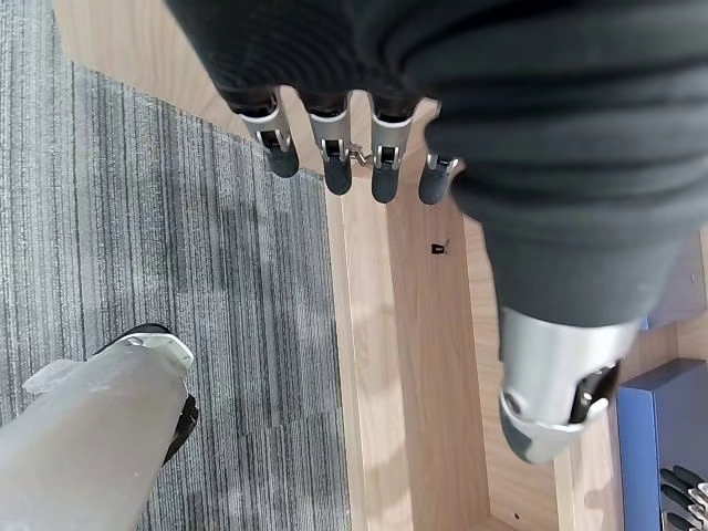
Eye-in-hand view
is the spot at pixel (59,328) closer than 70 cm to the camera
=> Yes.
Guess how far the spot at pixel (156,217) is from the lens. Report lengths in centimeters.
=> 54.5 cm.
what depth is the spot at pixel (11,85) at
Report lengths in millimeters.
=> 461 mm.
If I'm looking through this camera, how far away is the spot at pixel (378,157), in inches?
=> 5.9 in.
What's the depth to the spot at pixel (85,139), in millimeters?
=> 503 mm.
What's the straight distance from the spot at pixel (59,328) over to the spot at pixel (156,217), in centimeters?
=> 20.1 cm.
